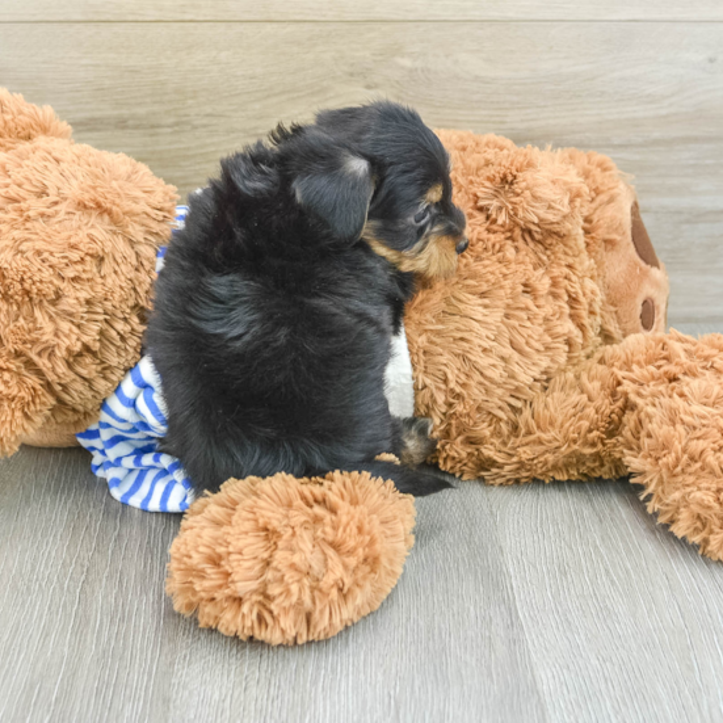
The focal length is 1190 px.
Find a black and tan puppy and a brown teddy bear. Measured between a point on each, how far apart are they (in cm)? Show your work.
Black and tan puppy: at (303, 299), depth ≈ 58.3 cm
Brown teddy bear: at (470, 339), depth ≈ 64.4 cm
Difference across the image ≈ 9.2 cm
Depth difference = 64.4 - 58.3 = 6.1 cm
Straight-line distance = sqrt(difference across the image^2 + depth difference^2) = sqrt(9.2^2 + 6.1^2) = 11.0 cm
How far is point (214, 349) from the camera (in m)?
0.580
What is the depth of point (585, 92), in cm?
77.7
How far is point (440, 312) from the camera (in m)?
0.644
